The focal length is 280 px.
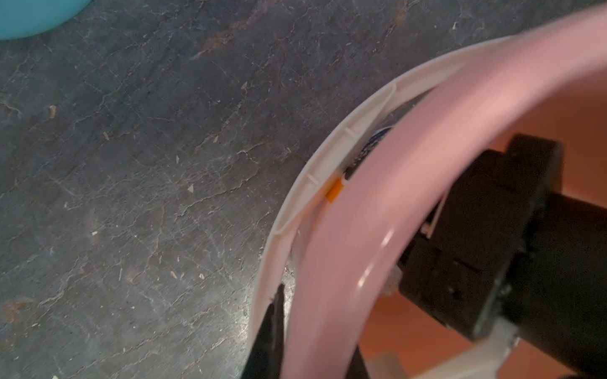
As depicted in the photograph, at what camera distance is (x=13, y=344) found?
0.714 feet

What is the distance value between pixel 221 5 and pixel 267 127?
0.325 feet

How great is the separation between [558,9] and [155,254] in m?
0.44

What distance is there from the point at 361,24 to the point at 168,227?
22.9 centimetres

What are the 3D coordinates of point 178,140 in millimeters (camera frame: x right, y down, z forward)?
(-100, -38, 222)

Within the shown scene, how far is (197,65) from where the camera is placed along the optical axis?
0.719 feet

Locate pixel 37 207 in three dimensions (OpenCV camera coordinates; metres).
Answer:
(-0.198, 0.012, 0.211)

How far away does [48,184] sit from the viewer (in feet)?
0.69

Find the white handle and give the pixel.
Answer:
[333,149]

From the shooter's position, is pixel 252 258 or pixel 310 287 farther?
pixel 252 258

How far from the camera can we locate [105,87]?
0.689ft

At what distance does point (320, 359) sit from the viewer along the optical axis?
2.50 inches

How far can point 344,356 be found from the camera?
0.07 m

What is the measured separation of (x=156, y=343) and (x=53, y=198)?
0.13 m

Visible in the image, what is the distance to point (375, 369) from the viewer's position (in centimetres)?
14.0

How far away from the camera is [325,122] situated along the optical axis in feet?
0.79

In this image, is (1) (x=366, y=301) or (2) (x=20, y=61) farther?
(2) (x=20, y=61)
